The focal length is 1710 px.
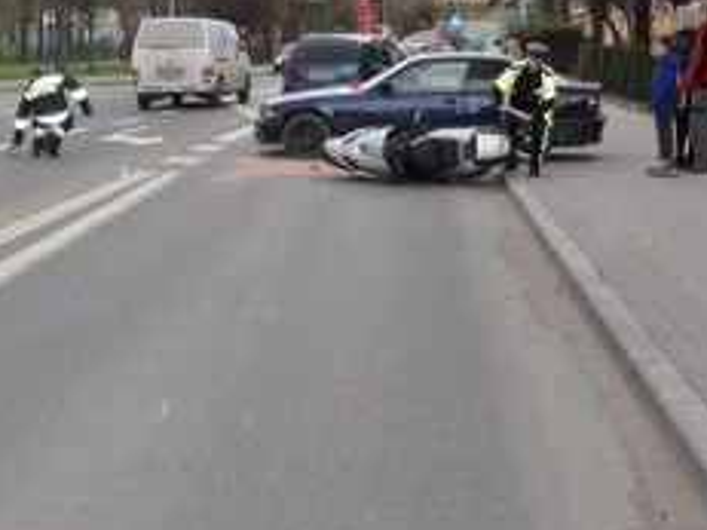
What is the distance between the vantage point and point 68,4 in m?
67.2

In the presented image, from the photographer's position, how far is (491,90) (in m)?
21.6

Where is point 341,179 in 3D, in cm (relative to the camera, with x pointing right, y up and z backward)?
(-15, 99, -1984)

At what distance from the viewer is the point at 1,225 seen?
1426 cm

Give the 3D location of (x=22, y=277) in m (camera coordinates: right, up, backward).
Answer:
(-2.16, -0.08, -11.11)

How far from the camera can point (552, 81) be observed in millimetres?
20502

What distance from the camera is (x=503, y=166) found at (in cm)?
1997

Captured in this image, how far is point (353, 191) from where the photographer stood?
18.3 m

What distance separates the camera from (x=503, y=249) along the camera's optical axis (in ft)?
44.6

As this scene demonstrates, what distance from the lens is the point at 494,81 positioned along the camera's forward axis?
21412mm

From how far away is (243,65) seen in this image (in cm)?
4042
